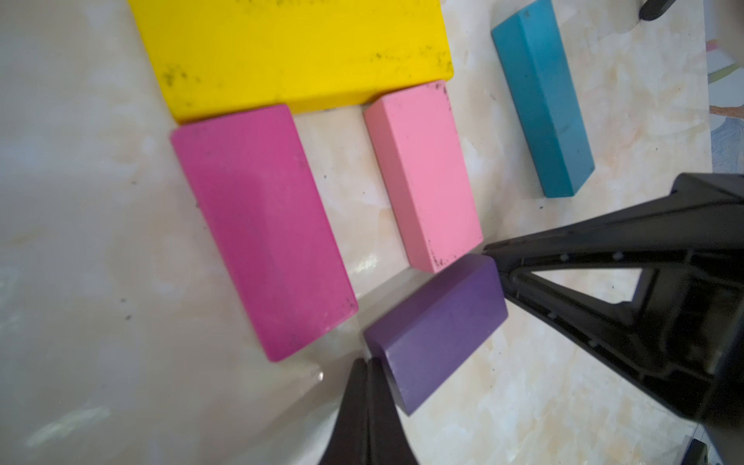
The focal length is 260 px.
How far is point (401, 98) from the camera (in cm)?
8.4
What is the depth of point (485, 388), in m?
0.13
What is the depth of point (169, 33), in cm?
5.5
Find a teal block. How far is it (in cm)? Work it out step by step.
Position in the image: (542, 100)
Opposite edges: (515, 108), (575, 92)
Apparent size = sqrt((575 - 515)^2 + (108 - 92)^2) = 62 px
Real size: about 3.1 cm
Depth = focal length * real size / apparent size = 260 * 3.1 / 62 = 13.0 cm
